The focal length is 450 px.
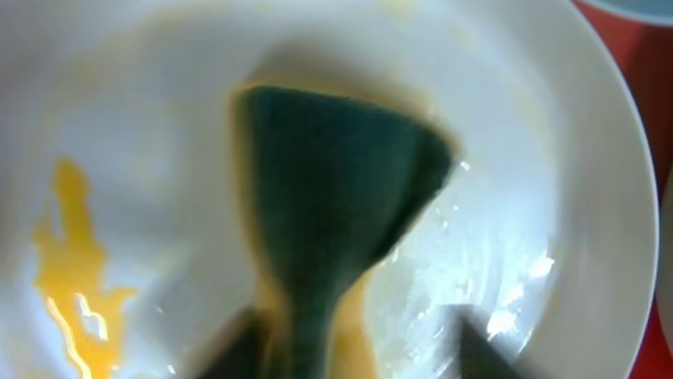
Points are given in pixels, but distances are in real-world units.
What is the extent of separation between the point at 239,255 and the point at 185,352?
0.103 ft

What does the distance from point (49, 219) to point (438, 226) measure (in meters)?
0.104

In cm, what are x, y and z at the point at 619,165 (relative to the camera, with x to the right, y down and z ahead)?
(8.9, -0.8, 13.5)

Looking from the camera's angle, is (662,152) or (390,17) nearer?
(390,17)

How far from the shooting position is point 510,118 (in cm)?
12.9

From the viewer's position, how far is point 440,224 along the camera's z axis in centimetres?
13.2

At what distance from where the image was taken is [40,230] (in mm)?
116

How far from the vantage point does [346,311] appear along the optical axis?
0.133 metres

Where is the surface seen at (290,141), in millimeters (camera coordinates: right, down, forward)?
(-10, -10, 98)

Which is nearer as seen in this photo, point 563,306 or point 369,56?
point 369,56

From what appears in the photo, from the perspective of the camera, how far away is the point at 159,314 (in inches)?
4.92

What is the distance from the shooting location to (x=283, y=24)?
0.377ft

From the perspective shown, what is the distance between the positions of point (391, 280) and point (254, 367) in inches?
2.18

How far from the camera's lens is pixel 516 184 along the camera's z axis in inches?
5.24

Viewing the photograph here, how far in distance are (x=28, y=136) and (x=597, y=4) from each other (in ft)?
0.496

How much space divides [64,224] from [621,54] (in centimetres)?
16.4

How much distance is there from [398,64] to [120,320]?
0.101 m

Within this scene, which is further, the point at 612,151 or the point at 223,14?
the point at 612,151

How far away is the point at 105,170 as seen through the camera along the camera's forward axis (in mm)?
116

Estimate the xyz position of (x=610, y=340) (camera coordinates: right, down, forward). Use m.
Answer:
(0.086, 0.047, 0.136)

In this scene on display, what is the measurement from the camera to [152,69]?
11.3cm
